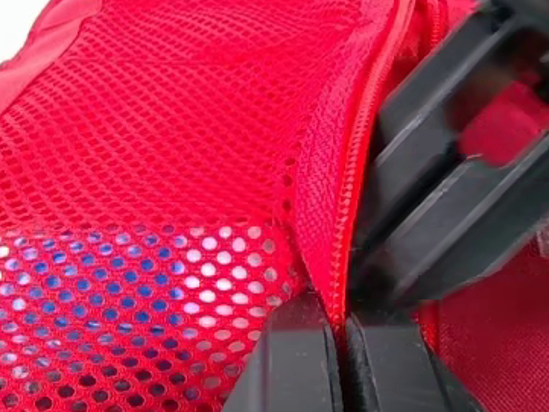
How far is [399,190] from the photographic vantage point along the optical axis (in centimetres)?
11.2

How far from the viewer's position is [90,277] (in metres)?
0.11

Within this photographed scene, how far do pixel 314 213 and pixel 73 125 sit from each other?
0.07 meters

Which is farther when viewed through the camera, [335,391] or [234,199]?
[234,199]

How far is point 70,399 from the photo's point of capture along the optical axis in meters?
0.10

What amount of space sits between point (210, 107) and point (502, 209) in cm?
7.5

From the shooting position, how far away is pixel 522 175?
10.0 centimetres

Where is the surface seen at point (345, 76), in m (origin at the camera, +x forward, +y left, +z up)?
(0.130, -0.015, 0.027)

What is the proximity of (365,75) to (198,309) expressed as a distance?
5.9cm

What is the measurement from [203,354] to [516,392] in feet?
0.21

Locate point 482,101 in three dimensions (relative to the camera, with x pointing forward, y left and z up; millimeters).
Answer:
(119, -41, 20)

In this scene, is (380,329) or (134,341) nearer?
(380,329)

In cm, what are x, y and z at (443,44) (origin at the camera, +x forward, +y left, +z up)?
(12.1, -3.4, 3.2)

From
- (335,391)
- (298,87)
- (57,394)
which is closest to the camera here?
(335,391)

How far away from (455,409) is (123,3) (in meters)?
0.17

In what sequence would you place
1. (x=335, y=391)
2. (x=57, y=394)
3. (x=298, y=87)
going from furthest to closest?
(x=298, y=87) → (x=57, y=394) → (x=335, y=391)

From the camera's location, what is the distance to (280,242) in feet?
0.36

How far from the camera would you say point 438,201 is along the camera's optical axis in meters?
0.11

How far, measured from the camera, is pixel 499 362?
0.12 meters

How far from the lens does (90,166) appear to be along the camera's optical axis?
0.13 metres

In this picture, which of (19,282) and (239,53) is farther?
(239,53)

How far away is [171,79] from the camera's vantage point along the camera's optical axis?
15.5cm
